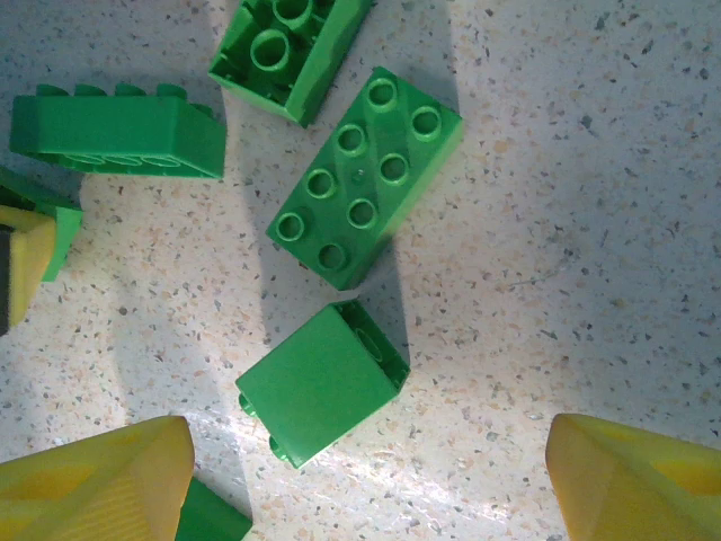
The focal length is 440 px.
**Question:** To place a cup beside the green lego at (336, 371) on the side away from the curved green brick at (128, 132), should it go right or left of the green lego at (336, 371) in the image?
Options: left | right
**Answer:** right

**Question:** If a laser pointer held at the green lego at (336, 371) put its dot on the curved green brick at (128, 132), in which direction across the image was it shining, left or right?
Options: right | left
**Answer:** left

